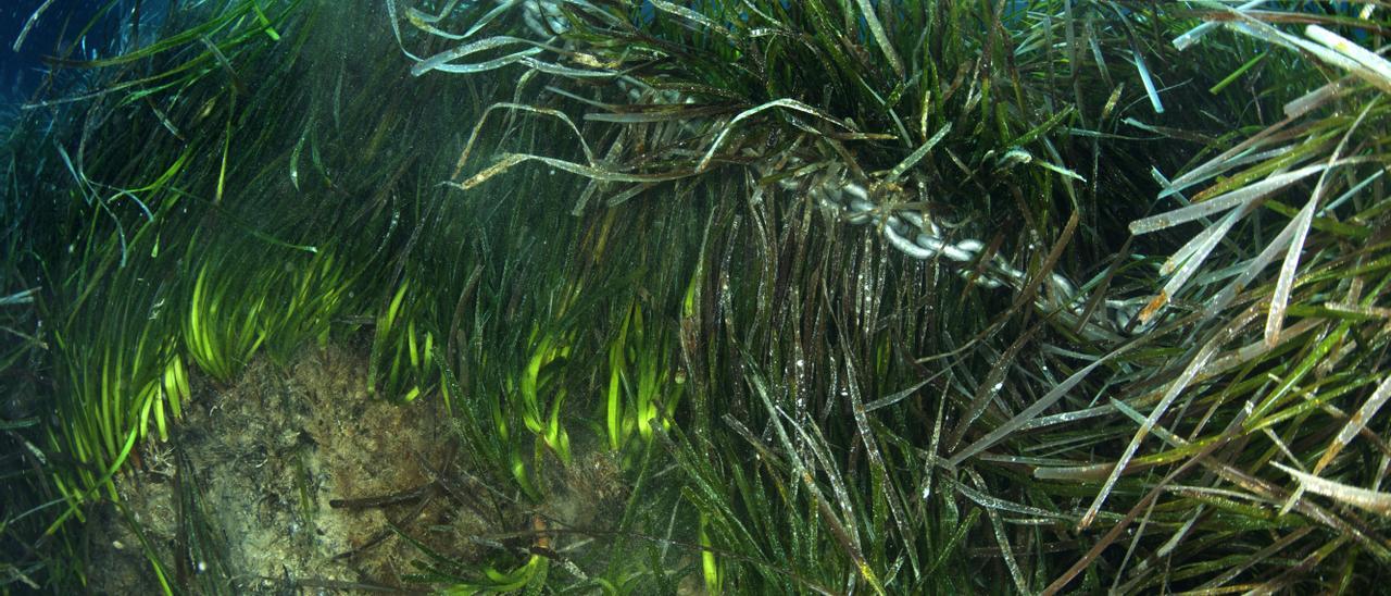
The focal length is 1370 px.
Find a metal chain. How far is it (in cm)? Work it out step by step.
Pixel: (968, 251)
Endpoints: (788, 182), (1127, 326)
Apparent span = √((1127 - 788)² + (326 - 182)²) = 368 px
Real span ≈ 42.0 cm
Depth = focal length · real span / apparent span = 1370 · 42.0 / 368 = 156.4 cm
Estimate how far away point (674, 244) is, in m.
1.623
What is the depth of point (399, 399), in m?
1.676
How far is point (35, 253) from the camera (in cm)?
179.0
